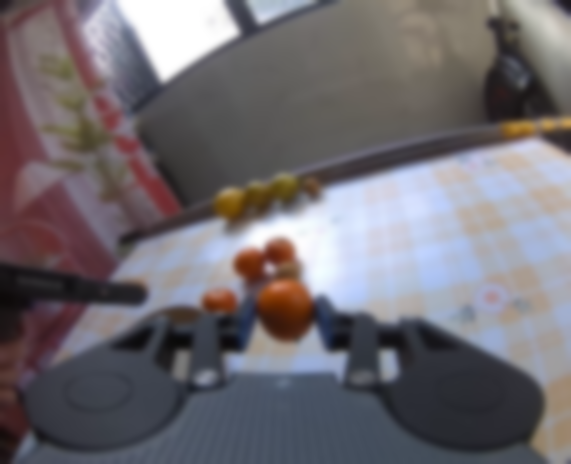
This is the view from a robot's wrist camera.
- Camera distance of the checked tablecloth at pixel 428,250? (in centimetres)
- 22.5 centimeters
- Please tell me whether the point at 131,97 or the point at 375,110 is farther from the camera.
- The point at 131,97
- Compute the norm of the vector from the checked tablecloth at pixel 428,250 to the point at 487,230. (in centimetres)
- 6.7 centimeters
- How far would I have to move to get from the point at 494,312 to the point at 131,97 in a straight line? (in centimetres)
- 223.6 centimeters
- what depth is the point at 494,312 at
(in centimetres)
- 14.4 centimeters
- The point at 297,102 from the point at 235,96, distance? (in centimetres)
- 35.1 centimeters
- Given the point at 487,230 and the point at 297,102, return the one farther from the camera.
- The point at 297,102
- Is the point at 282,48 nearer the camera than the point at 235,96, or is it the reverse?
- The point at 282,48
